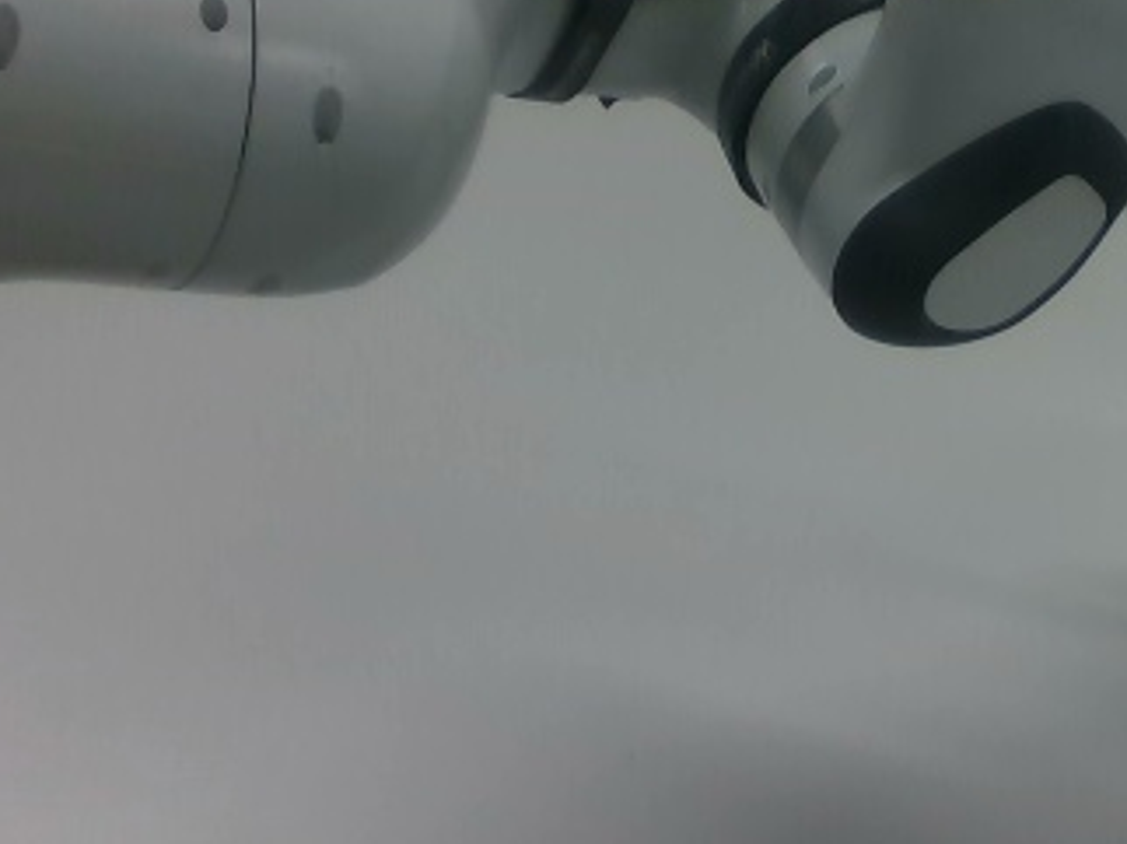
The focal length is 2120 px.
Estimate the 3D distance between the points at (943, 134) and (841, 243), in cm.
5.0
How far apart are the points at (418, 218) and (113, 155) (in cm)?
8.8
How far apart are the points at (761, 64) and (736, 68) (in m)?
0.013
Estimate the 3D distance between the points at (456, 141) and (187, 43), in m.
0.082
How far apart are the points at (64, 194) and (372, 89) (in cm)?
8.1
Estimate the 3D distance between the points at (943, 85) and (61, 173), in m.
0.272
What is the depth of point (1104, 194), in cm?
69.8
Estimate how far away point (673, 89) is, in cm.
76.7
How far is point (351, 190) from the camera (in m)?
0.564
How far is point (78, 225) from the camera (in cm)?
53.8
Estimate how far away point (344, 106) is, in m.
0.555
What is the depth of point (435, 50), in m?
0.577
